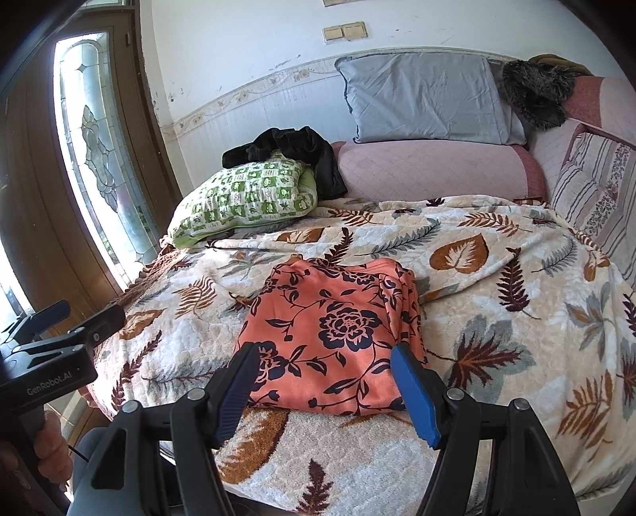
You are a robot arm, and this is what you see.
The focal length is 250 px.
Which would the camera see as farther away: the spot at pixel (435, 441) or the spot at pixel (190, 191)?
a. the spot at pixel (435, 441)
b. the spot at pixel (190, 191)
b
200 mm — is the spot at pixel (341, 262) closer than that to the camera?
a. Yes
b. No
b
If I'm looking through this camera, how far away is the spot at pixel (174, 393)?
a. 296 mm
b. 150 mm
a
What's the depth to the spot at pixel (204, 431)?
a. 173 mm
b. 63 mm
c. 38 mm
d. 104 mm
b
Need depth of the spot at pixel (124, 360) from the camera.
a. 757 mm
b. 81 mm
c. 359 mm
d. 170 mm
c
